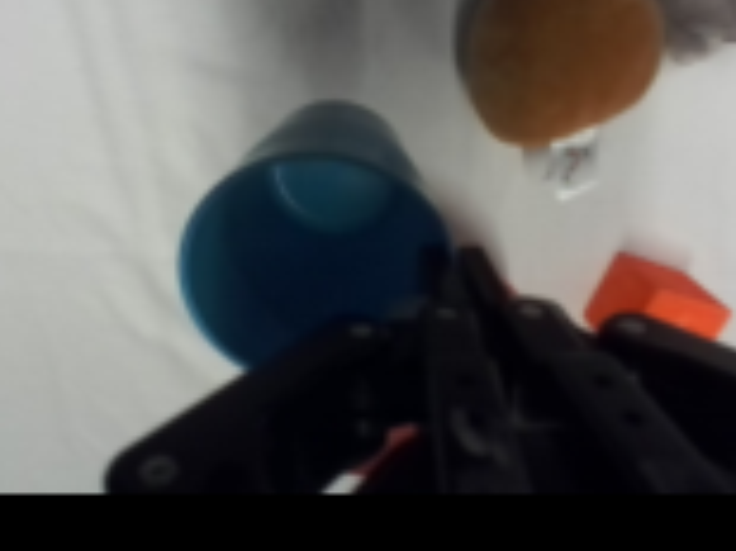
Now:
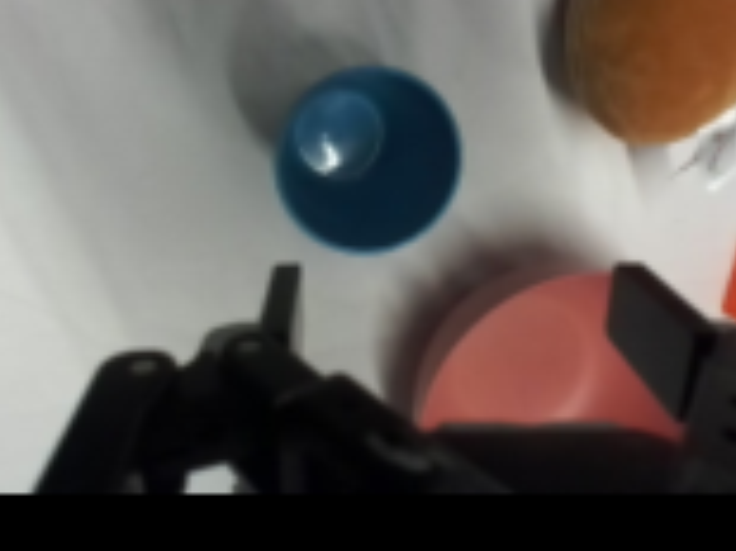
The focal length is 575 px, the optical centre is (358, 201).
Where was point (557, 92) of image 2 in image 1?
[465, 81]
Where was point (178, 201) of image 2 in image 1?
[106, 99]
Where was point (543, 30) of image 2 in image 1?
[461, 21]
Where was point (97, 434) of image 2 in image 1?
on the gripper
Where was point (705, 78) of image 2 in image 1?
[558, 96]
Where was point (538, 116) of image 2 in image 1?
[443, 99]
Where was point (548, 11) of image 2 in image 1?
[469, 5]
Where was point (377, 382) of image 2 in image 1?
hidden
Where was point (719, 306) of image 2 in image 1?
[582, 310]
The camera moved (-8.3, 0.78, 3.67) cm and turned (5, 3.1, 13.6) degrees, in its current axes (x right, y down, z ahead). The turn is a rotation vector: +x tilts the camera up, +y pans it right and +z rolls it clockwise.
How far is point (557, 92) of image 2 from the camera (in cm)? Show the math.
Match in image 1: (465, 81)
Lens distortion: small
Without the rotation = (465, 81) rotated by (-5, -3.1, -13.6) degrees = (407, 115)
Disparity in x = 407 - 557 = -150 px
Pixels from centre = 407 - 358 = 49 px
Depth = (focal length * move right - pixels from centre * move ahead) / disparity = (575 * (-8.3) - 49 * 3.67) / (-150) = (-4772.5 - 179.83) / (-150) = -4952.33 / (-150) = 33.0 cm
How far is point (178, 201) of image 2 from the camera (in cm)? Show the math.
Match in image 1: (106, 99)
Lens distortion: small
Without the rotation = (106, 99) rotated by (-5, -3.1, -13.6) degrees = (59, 214)
Disparity in x = 59 - 178 = -119 px
Pixels from centre = 59 - 358 = -299 px
Depth = (focal length * move right - pixels from centre * move ahead) / disparity = (575 * (-8.3) - (-299) * 3.67) / (-119) = (-4772.5 - (-1097.33)) / (-119) = -3675.17 / (-119) = 30.9 cm
